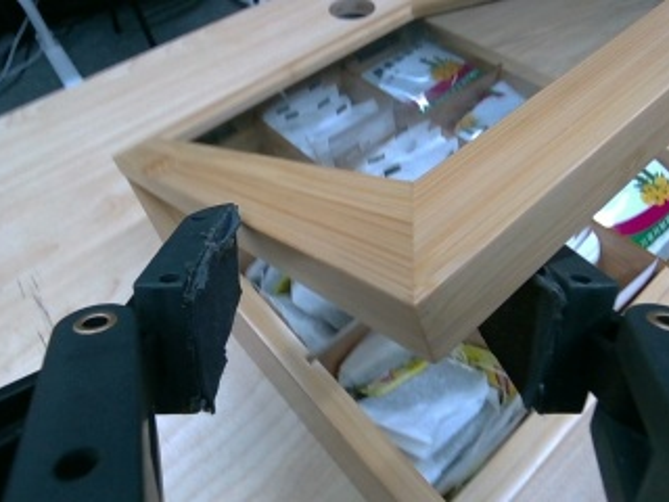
- the surface at 385,72 range from camera: 29.6 centimeters
- straight-line distance the surface at 86,222 to the surface at 220,241: 27.8 centimeters
- depth reading for the surface at 274,369: 22.2 centimeters
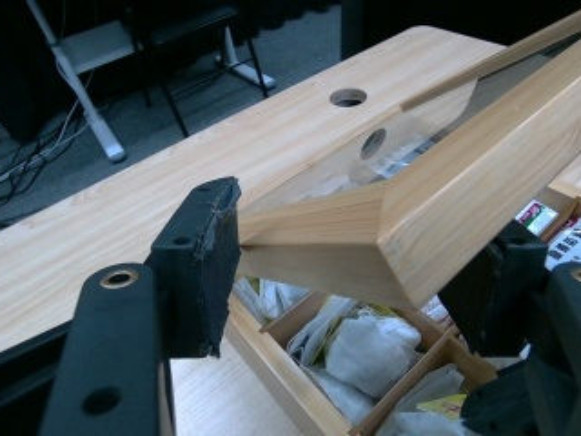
- the surface at 60,231 range from camera: 41.1 centimeters
- straight-line distance the surface at 138,133 to the surface at 353,315: 182.5 centimeters
- depth reading for the surface at 543,171: 7.4 centimeters
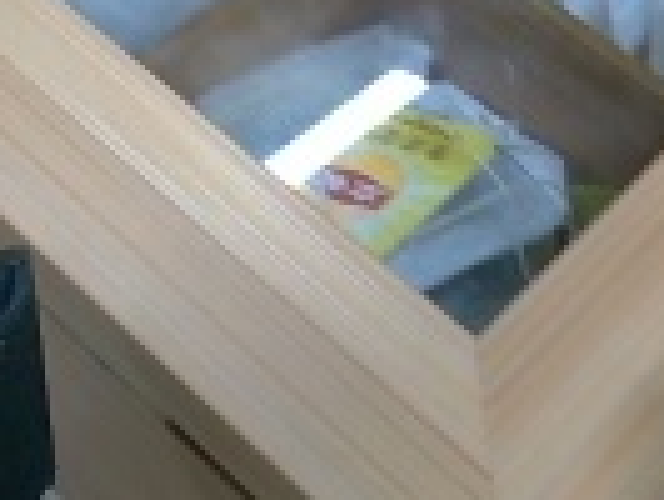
- the surface at 312,7 range from camera: 16.0 centimeters
- straight-line distance the surface at 312,7 to the surface at 332,497: 8.2 centimeters
- depth reading for the surface at 596,172: 16.2 centimeters
